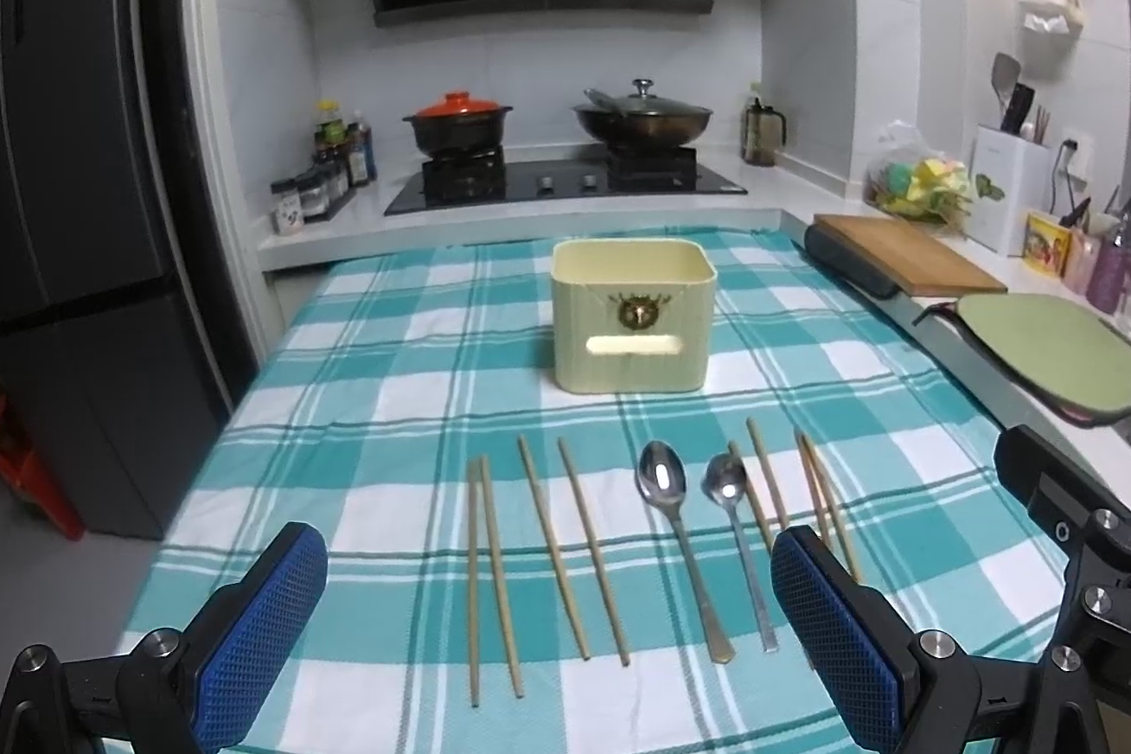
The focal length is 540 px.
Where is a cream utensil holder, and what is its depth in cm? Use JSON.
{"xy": [634, 302], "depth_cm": 49.1}
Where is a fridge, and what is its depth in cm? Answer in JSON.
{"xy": [115, 376], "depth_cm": 95.4}
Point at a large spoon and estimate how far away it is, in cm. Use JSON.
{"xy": [658, 469], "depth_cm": 42.4}
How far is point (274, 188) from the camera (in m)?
0.90
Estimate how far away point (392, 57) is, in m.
1.22
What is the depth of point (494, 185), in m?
1.12
